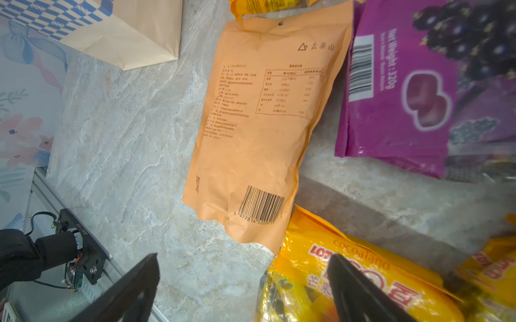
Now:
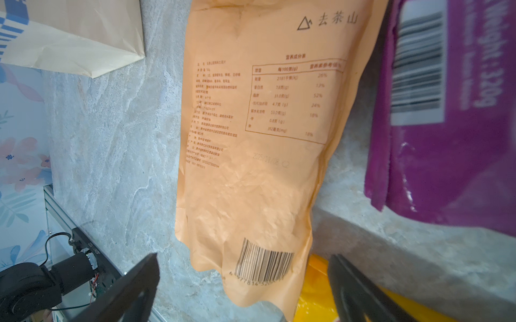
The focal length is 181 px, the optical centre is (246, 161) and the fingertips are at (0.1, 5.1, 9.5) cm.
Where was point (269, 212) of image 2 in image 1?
[269, 165]
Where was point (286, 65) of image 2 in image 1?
[289, 70]
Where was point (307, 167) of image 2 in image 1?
[298, 133]
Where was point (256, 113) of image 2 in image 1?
[265, 101]
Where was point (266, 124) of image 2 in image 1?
[271, 108]
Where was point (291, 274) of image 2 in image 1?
[280, 218]
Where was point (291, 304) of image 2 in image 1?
[278, 240]
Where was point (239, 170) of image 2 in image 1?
[248, 139]
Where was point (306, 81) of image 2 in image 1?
[301, 81]
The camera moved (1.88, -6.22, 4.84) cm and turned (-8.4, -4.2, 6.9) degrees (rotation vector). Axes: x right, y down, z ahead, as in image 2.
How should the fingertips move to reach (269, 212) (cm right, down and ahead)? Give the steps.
Match in image 1: (269, 165)
Lens distortion: small
Corrected for the turn = (269, 165) rotated by (8.4, 4.2, -6.9) degrees = (282, 135)
Disparity in y = 135 − 212 = -77 px
Pixels from centre = 135 − 161 = -26 px
Depth = (focal length × move down − pixels from centre × move ahead) / disparity = (181 × (-6.22) − (-26) × 4.84) / (-77) = (-1125.82 − (-125.84)) / (-77) = -999.98 / (-77) = 13.0 cm
Right of the camera ≈ 1.6 cm
Down from the camera ≈ 3.5 cm
From the fingertips = (right, down, depth) − fingertips = (1.6, 3.5, 13.0) − (0.1, 5.1, 9.5) = (1.5, -1.6, 3.5) cm
Would the fingertips close on that exact spot? no
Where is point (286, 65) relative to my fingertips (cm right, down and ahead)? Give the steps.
Match in image 1: (289, 70)
Lens distortion: small
Corrected for the turn = (289, 70) rotated by (8.4, 4.2, -6.9) degrees = (294, 26)
Disparity in y = 26 − 65 = -39 px
Pixels from centre = 26 − 161 = -135 px
Depth = (focal length × move down − pixels from centre × move ahead) / disparity = (181 × (-6.22) − (-135) × 4.84) / (-39) = (-1125.82 − (-653.4)) / (-39) = -472.42 / (-39) = 12.1 cm
Right of the camera ≈ 2.7 cm
Down from the camera ≈ -6.0 cm
From the fingertips = (right, down, depth) − fingertips = (2.7, -6.0, 12.1) − (0.1, 5.1, 9.5) = (2.6, -11.1, 2.6) cm
Would the fingertips close on that exact spot? no
